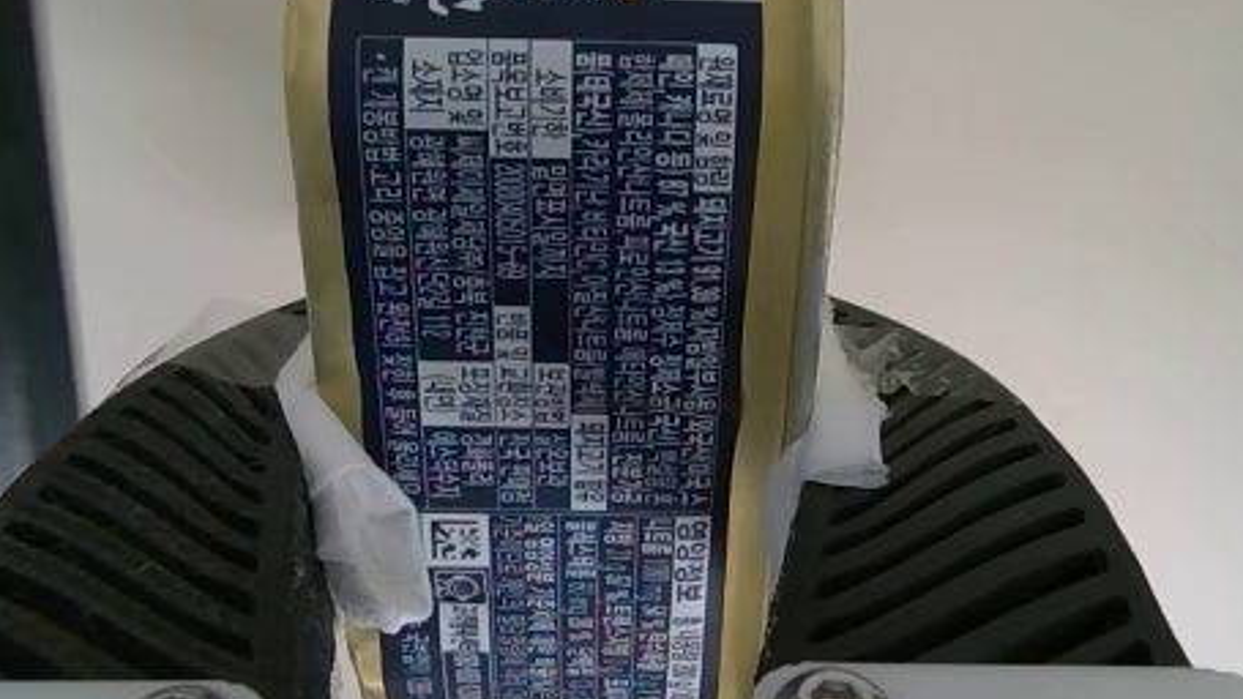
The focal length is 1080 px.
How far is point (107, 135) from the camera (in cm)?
18.7
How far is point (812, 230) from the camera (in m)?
0.09
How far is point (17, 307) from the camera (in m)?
0.19
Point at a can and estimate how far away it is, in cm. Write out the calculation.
Position in the image: (566, 135)
Edge pixels: (312, 320), (820, 320)
Size in the image = 820 - 312 = 508 px
Physical size: about 4.6 cm
Distance from the camera = focal length * physical size / size in the image = 1080 * 4.6 / 508 = 9.8 cm
